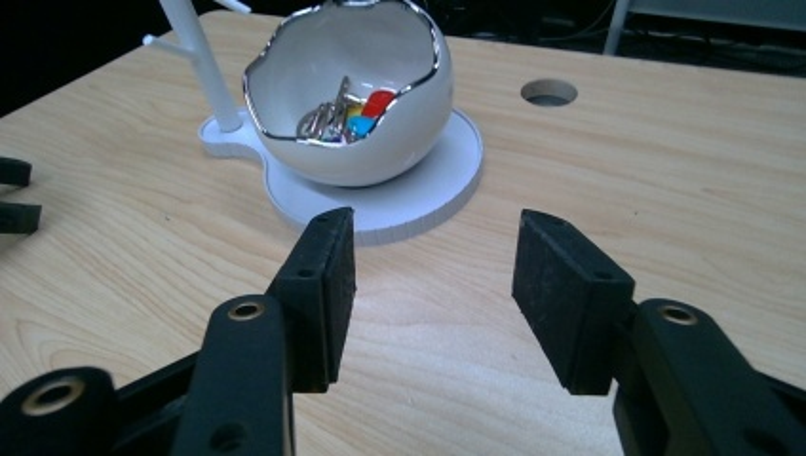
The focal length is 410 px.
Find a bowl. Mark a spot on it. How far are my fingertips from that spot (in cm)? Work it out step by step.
Where the fingertips would meet: at (435, 251), depth ~ 11.2 cm
Bowl: at (348, 78), depth ~ 33.0 cm
Ahead = object depth - fingertip depth = 33.0 - 11.2 = 21.8 cm
Right of the fingertips ~ -5.2 cm
Down from the fingertips ~ -12.6 cm
Straight-line distance = sqrt(ahead**2 + right**2 + down**2) = sqrt(21.8**2 + (-5.2)**2 + (-12.6)**2) = 25.7 cm
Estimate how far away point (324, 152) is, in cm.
23.9
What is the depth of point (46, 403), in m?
0.05
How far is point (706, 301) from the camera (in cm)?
22.0
